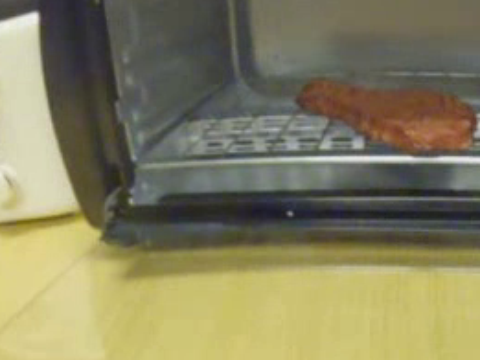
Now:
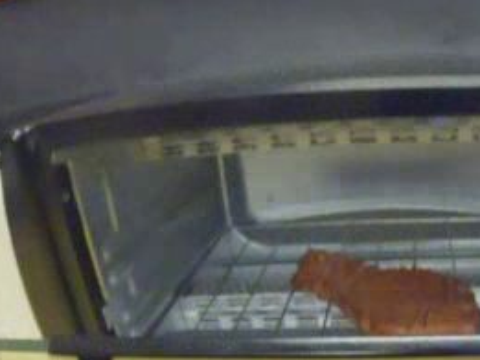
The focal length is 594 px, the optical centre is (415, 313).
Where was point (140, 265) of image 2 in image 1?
[152, 82]
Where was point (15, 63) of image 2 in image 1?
out of view
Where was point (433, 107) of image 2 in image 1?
out of view
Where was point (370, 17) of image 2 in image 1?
out of view
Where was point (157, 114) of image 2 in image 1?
out of view
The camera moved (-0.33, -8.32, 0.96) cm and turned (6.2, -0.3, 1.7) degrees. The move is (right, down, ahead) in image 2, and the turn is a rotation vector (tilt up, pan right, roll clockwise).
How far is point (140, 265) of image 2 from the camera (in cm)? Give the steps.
Same point in image 1: (152, 82)
Lens distortion: too large to triangulate
Depth ≈ 29.2 cm
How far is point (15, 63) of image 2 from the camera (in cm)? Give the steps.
Same point in image 1: out of view, so can't triangulate
Depth ≈ 46.2 cm
